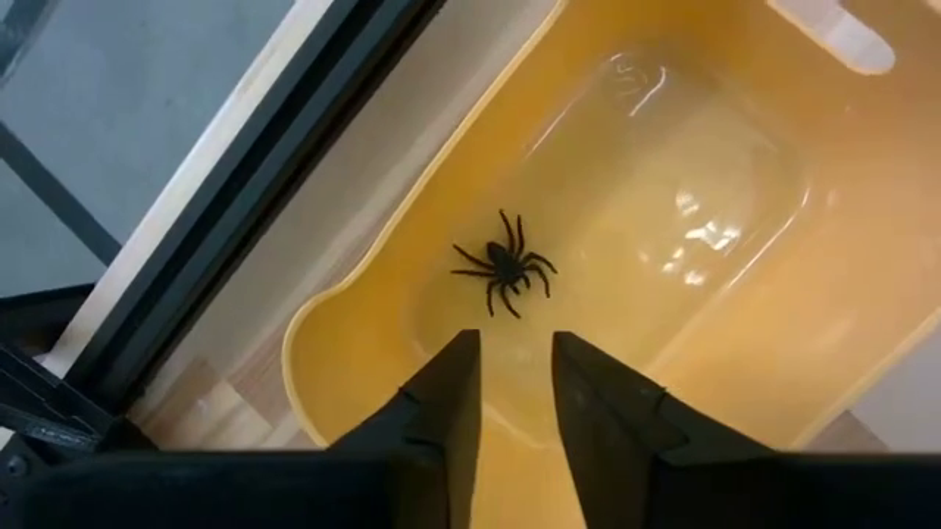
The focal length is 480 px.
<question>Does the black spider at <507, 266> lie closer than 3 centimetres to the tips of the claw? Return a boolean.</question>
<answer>false</answer>
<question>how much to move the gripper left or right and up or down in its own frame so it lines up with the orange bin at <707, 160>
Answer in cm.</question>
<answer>6.2 centimetres right, 3.7 centimetres up</answer>
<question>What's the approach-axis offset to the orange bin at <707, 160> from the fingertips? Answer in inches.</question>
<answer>roughly 2.1 inches</answer>
